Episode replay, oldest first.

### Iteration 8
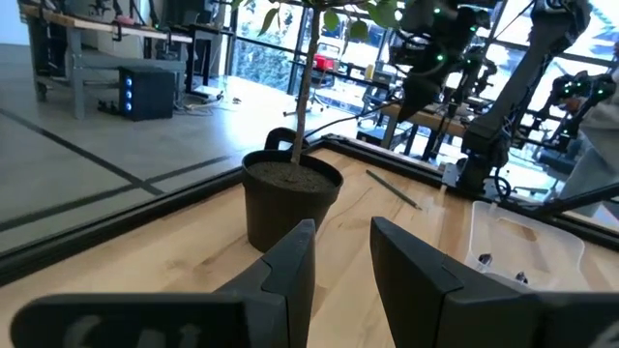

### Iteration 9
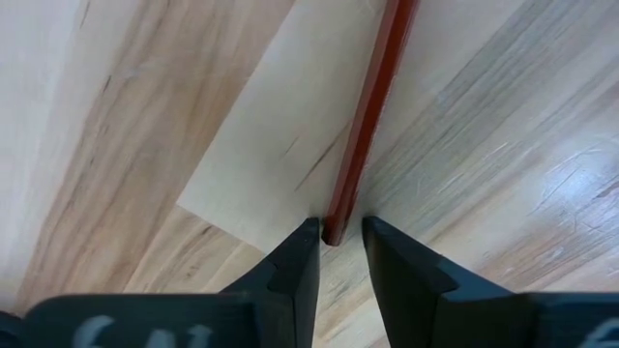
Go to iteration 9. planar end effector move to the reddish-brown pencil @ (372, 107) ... Right: 0.01 m, up: 0.04 m.
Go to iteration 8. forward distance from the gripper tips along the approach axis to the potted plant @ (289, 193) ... 0.20 m.
